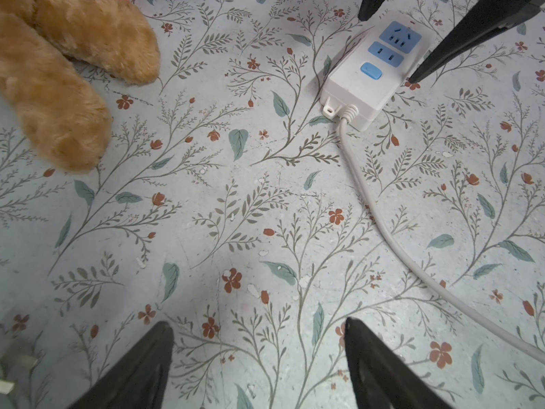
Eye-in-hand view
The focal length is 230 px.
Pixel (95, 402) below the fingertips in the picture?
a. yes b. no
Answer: a
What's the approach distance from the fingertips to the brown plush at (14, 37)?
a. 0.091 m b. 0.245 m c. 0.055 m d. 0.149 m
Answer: d
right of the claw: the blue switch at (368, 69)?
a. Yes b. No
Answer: a
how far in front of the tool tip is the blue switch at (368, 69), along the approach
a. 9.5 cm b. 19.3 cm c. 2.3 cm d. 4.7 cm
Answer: b
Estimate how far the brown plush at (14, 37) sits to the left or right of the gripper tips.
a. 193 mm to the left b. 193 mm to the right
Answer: a
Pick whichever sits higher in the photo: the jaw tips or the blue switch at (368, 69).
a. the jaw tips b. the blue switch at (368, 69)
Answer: b
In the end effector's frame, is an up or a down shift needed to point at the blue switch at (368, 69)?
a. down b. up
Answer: b
